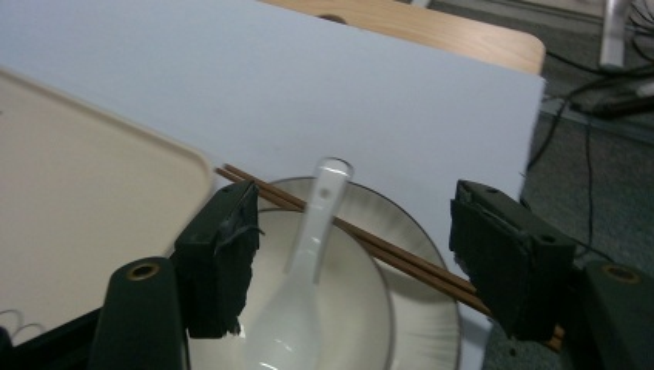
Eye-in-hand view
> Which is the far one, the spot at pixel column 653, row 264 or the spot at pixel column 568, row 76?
The spot at pixel column 568, row 76 is further away.
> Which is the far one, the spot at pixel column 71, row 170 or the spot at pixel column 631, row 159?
The spot at pixel column 631, row 159 is further away.
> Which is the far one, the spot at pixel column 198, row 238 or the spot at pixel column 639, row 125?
The spot at pixel column 639, row 125 is further away.
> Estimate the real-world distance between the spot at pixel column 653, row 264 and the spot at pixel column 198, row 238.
~120.2 centimeters
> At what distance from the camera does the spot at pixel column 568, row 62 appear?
The depth is 123.4 centimeters.
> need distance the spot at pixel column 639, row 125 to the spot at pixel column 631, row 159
Looks like 15.6 centimeters.
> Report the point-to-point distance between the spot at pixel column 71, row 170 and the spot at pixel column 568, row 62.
Roughly 153.0 centimeters in a straight line.
